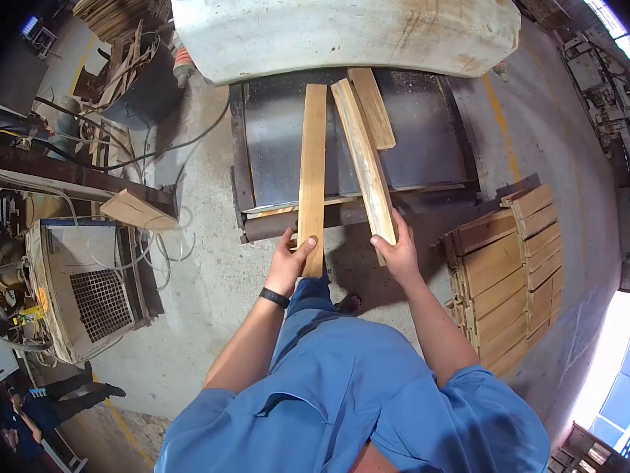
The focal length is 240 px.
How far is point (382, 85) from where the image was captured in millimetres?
598

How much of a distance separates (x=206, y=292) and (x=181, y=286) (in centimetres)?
19.3

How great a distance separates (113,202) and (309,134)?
3.073 feet

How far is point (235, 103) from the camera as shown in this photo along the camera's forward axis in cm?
55.6

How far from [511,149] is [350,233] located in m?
1.723

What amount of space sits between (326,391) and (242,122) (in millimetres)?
607

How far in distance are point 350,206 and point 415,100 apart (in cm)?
40.1

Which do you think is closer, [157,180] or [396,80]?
[396,80]

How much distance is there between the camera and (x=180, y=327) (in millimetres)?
1393

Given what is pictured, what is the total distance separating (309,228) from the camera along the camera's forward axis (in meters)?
0.483

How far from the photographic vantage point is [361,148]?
0.518 meters

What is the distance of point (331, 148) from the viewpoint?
59.3cm

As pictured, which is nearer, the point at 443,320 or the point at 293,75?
the point at 443,320

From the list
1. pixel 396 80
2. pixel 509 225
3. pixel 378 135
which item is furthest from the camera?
pixel 509 225

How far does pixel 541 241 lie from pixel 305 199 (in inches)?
65.09

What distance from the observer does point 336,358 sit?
11.84 inches

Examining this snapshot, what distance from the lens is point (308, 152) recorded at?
0.503 m

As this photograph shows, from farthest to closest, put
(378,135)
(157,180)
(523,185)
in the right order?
1. (523,185)
2. (157,180)
3. (378,135)

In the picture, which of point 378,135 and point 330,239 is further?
point 330,239

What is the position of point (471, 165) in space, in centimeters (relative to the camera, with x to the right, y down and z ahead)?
(47.7, -22.6, 61.3)

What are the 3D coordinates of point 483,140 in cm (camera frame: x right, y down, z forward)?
(135.3, -80.9, 150.8)

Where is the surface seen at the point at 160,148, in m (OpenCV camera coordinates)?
(-1.081, -0.622, 1.362)

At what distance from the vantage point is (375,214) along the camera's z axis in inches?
20.25
